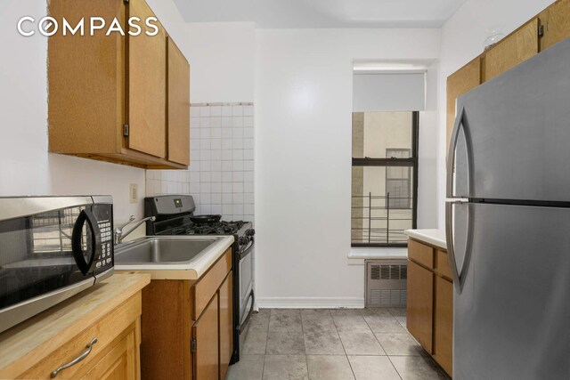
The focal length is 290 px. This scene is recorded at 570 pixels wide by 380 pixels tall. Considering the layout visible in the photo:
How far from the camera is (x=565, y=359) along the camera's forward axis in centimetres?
77

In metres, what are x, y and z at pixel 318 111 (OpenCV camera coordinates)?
(0.34, -0.80, 2.92)

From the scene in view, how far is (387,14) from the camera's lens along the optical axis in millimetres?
2688

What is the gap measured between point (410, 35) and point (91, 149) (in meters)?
3.07

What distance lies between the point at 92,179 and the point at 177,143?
53 centimetres

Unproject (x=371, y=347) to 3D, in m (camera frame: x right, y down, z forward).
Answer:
(0.67, 1.21, 2.19)

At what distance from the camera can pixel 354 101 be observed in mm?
3162

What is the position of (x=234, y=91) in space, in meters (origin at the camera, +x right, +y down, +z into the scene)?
(-0.50, -0.99, 2.85)

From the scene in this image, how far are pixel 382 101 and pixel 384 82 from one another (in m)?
0.21

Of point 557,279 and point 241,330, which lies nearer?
point 557,279

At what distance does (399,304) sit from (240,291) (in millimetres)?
1804

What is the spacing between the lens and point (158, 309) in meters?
1.15

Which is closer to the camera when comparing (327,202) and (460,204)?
(460,204)

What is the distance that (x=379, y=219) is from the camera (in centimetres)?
334

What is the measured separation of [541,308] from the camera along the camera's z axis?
84 cm

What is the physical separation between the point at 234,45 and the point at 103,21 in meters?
1.85

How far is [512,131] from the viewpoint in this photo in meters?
0.96

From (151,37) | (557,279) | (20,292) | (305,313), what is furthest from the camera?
(305,313)

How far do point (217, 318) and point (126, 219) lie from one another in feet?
2.75

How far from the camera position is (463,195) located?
1216 mm

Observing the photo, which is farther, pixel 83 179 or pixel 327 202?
pixel 327 202

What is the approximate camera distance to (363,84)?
3.17 meters

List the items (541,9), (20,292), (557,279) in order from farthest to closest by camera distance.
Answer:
(541,9)
(557,279)
(20,292)
